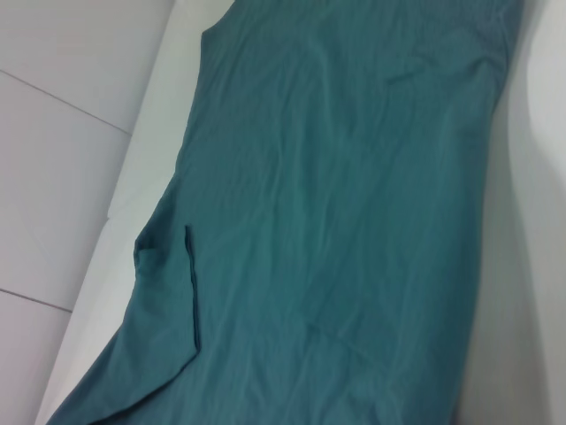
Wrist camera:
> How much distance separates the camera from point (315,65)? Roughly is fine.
The z-distance from the camera to point (315,65) is 20 inches.
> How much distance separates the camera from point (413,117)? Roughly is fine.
The z-distance from the camera to point (413,117) is 14 inches.
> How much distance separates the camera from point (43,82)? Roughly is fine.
The z-distance from the camera to point (43,82) is 42 inches.
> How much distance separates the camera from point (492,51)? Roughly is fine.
The z-distance from the camera to point (492,51) is 13 inches.
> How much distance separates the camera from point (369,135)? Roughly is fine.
The z-distance from the camera to point (369,135) is 15 inches.
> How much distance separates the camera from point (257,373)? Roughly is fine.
The z-distance from the camera to point (257,373) is 15 inches.
